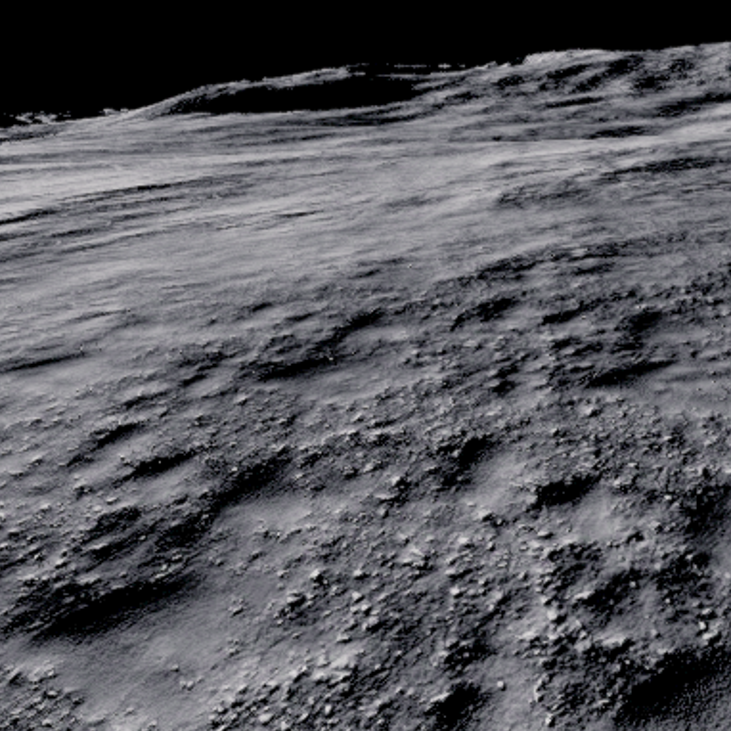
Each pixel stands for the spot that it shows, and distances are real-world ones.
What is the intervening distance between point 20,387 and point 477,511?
22.4ft

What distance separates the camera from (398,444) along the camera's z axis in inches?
250

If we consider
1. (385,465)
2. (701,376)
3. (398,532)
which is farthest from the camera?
(701,376)

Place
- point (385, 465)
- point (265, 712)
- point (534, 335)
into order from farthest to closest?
point (534, 335) → point (385, 465) → point (265, 712)

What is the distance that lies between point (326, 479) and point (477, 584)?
77.1 inches

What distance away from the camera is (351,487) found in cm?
579

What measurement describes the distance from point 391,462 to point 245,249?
33.2 feet

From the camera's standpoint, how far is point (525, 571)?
4.59 meters

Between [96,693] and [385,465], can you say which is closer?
[96,693]

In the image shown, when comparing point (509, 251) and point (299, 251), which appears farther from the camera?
point (299, 251)

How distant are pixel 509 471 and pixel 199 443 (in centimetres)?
340

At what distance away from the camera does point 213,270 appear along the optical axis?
13.3 meters

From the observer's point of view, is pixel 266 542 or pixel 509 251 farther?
pixel 509 251

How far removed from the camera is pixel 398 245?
1380 cm

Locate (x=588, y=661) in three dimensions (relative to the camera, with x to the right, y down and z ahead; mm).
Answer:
(1456, 1928, 3838)

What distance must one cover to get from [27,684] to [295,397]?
406 cm

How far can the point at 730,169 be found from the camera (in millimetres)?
19629

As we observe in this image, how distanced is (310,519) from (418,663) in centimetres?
178

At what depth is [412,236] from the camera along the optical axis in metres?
14.6

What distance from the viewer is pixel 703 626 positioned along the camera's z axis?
395cm

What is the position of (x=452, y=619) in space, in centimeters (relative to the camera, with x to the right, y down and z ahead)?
(63, 182, 428)

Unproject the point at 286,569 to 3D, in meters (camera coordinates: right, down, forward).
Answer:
(-0.63, 1.65, 4.92)

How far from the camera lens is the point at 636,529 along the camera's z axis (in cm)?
485
